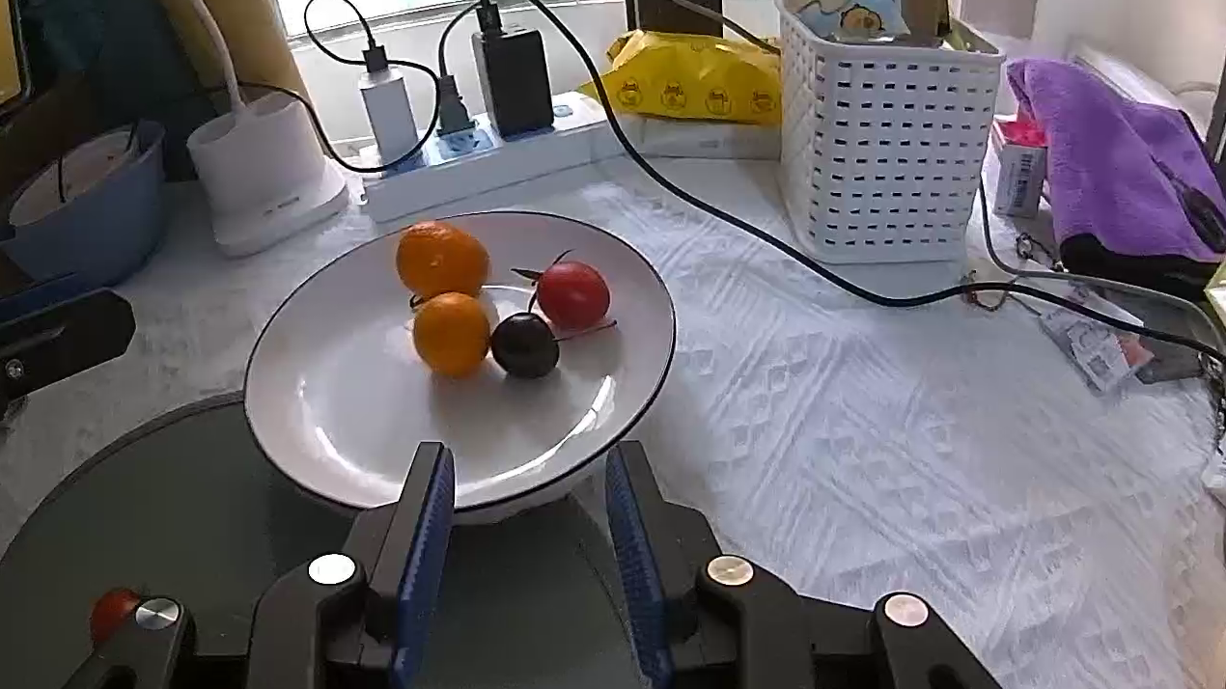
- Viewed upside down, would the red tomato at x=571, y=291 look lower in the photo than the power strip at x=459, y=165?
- No
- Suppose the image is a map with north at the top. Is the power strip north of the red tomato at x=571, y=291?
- Yes
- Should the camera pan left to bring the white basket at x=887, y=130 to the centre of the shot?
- No
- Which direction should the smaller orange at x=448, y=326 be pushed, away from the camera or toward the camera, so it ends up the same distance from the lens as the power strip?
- Away from the camera
